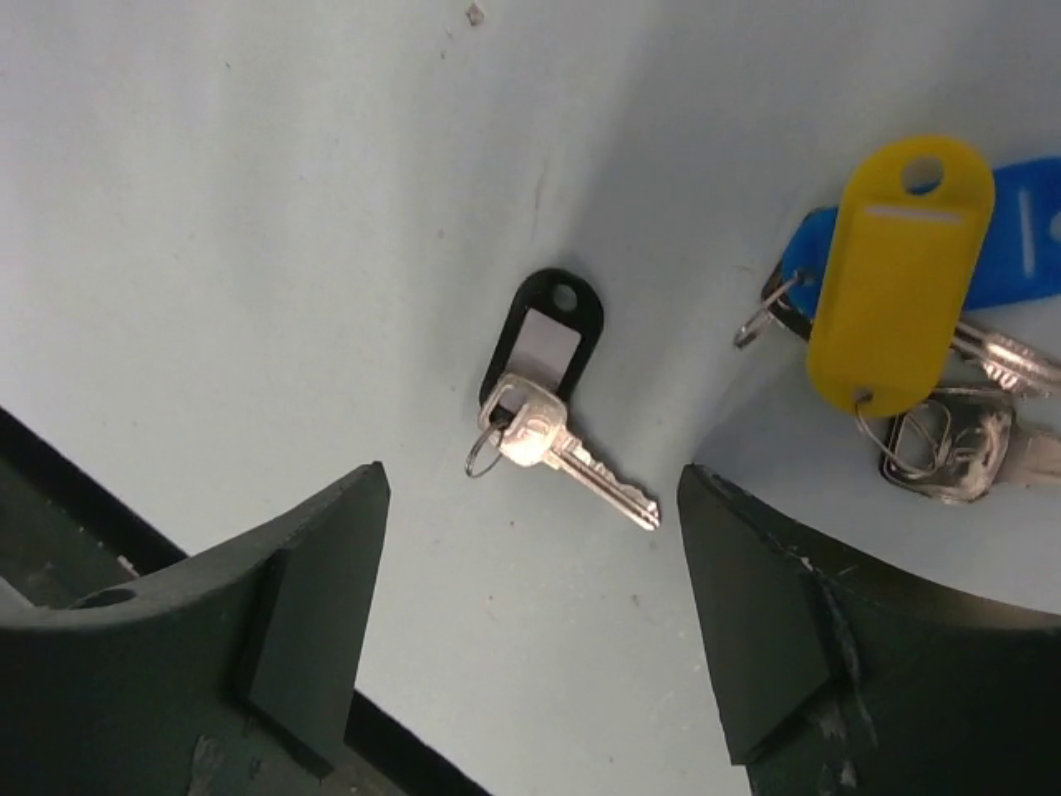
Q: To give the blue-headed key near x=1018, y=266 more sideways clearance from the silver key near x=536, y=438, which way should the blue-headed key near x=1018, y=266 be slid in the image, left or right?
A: right
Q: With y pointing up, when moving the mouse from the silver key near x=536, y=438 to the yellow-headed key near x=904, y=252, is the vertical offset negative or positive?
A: positive
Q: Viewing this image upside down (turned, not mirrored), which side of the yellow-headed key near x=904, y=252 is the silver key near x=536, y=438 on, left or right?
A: right
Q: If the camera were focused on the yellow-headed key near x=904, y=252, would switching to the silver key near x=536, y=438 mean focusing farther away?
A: yes
